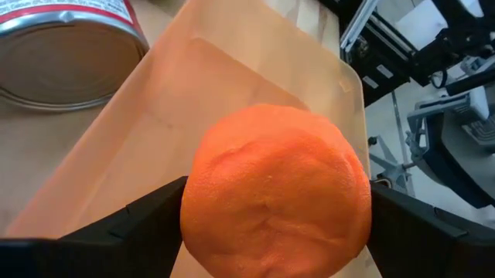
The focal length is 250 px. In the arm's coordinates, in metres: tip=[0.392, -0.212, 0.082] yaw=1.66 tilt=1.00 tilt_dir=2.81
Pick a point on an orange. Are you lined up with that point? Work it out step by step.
Orange: at (274, 194)
Spot straight below the gripper: (272, 184)
Offset right in the image ≈ -0.017 m
Offset up in the image ≈ -0.014 m
Image right, in the arm's axes = (cos(yaw), sin(yaw)) = (cos(1.66), sin(1.66)) = (-0.089, 0.996)
Image up, in the arm's axes = (-sin(yaw), cos(yaw)) = (-0.996, -0.089)
Move = offset right × image right + offset up × image up = -0.017 × (-0.089, 0.996) + (-0.014) × (-0.996, -0.089) = (0.015, -0.016) m
Goal = tip + move = (0.392, -0.212) + (0.015, -0.016) = (0.407, -0.228) m
Length of the move = √(0.015² + (-0.016)²) = 0.022 m
Lined up (within 0.02 m)? 0.022 ≥ 0.02, so no
